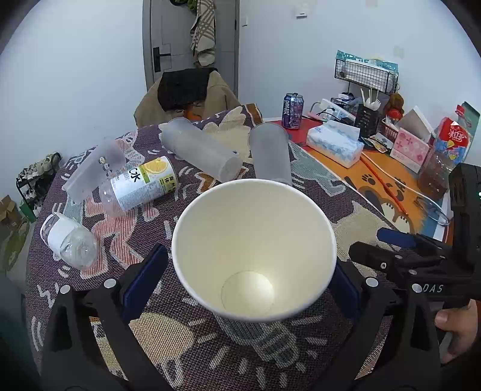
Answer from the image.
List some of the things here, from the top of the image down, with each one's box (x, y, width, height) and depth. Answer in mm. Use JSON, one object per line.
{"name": "black wire basket", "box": [335, 59, 63, 35], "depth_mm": 510}
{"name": "purple soda can", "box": [282, 93, 22, 36], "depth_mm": 501}
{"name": "frosted plastic cup", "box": [160, 117, 83, 65], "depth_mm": 351}
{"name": "tissue pack", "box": [306, 121, 58, 47], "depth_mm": 396}
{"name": "frosted plastic cup", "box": [249, 123, 43, 63], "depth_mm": 326}
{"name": "frosted plastic cup", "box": [62, 139, 65, 65], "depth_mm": 315}
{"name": "clear plastic bottle", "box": [99, 156, 79, 61], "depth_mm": 265}
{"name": "frosted plastic cup", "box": [172, 179, 165, 143], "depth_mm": 145}

